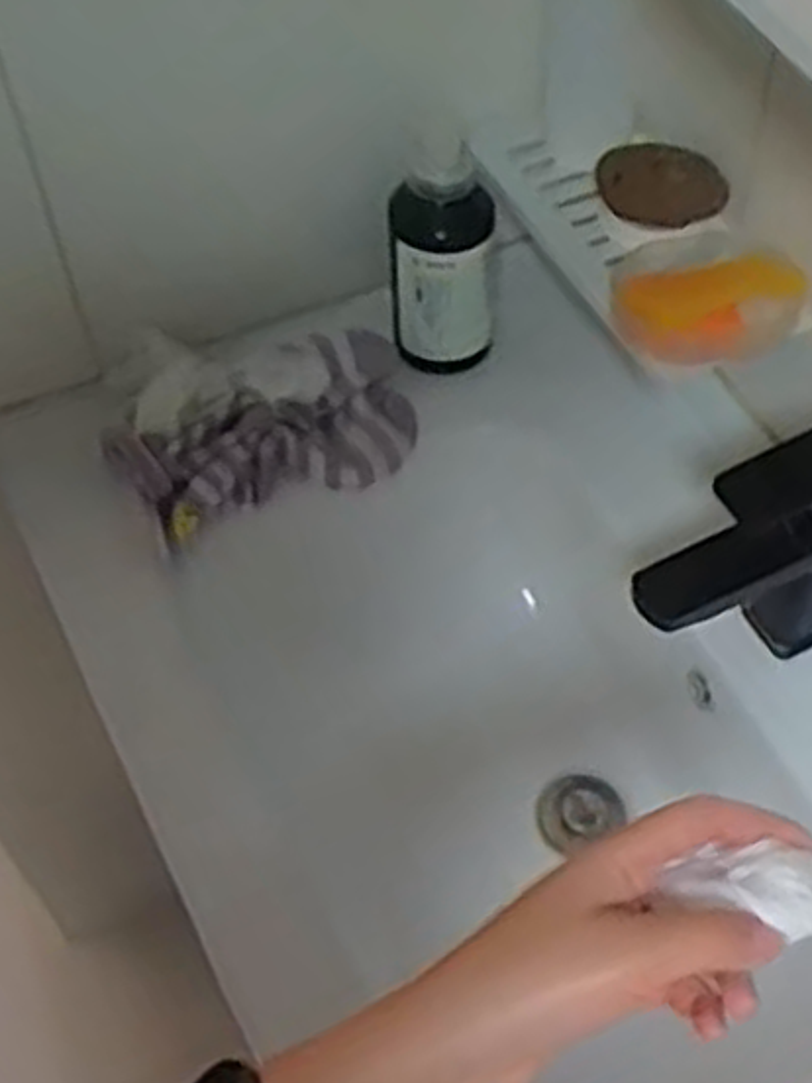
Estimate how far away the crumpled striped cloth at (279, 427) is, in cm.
86.8
